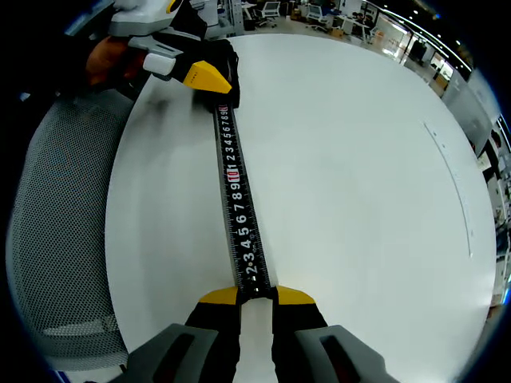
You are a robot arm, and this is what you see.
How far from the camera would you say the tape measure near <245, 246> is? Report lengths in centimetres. 12.0
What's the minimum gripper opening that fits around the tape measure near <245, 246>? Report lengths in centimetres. 2.3
